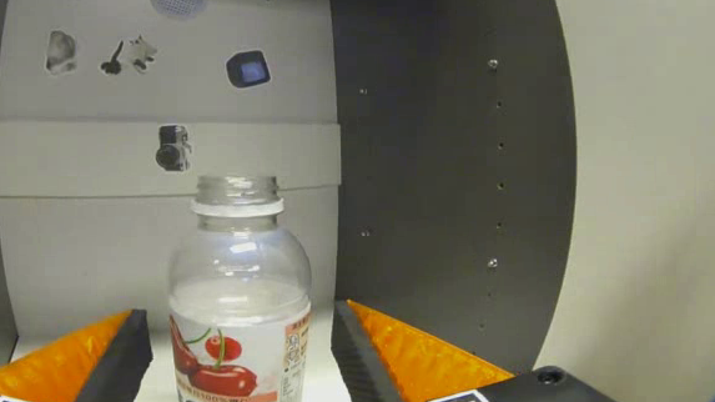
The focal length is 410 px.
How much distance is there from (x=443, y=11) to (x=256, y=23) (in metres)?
0.20

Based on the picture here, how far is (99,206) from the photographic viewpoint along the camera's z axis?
0.29 meters

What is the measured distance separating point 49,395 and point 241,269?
0.09 metres

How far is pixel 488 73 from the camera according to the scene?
0.890ft

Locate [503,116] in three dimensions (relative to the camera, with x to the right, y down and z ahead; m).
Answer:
(0.107, -0.061, 0.267)

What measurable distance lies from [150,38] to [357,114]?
0.23m

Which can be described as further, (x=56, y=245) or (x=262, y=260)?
(x=56, y=245)

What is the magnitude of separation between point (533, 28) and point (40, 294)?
45.9 centimetres

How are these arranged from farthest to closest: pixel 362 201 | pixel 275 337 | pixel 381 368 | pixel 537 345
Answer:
pixel 362 201
pixel 537 345
pixel 275 337
pixel 381 368

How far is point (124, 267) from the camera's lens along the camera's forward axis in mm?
309

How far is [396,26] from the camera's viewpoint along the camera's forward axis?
340mm

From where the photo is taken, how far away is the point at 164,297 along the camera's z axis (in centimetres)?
33.5

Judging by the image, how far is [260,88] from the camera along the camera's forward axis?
14.99 inches

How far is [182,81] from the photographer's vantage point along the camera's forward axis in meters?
0.33

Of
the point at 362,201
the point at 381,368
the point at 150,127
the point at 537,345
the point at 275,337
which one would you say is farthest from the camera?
the point at 362,201

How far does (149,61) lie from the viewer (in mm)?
309

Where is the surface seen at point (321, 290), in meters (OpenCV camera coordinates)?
(-0.036, 0.115, 0.444)

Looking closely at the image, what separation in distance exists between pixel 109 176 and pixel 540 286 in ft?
1.15

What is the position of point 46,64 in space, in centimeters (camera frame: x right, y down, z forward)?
(-26.6, -12.9, 24.9)

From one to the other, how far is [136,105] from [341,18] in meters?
0.25

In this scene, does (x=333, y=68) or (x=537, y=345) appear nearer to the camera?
(x=537, y=345)

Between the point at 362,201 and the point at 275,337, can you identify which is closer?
the point at 275,337

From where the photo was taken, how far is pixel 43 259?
263mm
